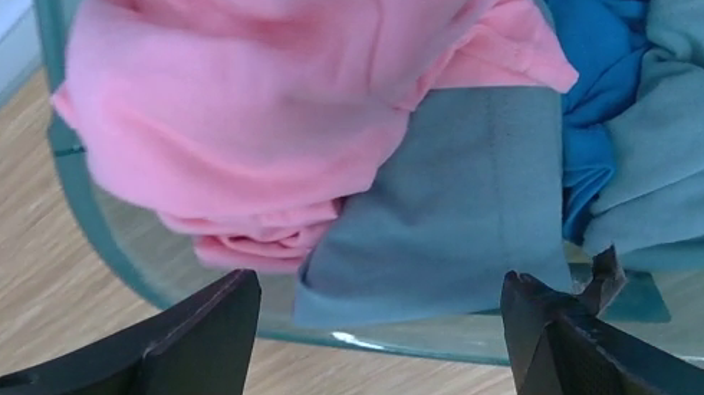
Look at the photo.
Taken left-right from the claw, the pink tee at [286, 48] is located 32 mm to the left.
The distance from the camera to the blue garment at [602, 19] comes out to 193 mm.
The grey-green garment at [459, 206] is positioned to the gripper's right.
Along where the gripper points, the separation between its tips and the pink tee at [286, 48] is 83 mm.
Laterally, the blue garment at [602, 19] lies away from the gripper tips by 76 mm to the right.
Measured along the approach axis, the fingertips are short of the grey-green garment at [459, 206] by 57 mm.
